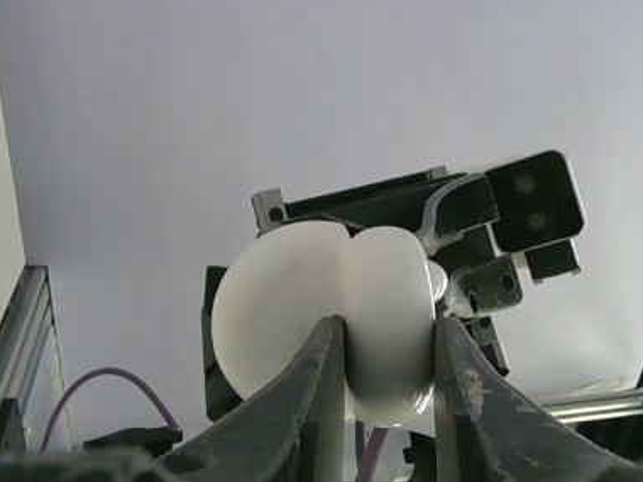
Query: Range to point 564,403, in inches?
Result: 40.4
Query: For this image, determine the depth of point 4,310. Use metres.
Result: 0.631
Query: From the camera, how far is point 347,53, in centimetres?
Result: 72.6
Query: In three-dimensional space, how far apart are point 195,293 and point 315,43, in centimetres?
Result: 33.8
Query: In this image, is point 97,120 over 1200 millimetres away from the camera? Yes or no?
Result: no
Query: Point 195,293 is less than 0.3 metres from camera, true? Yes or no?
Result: no
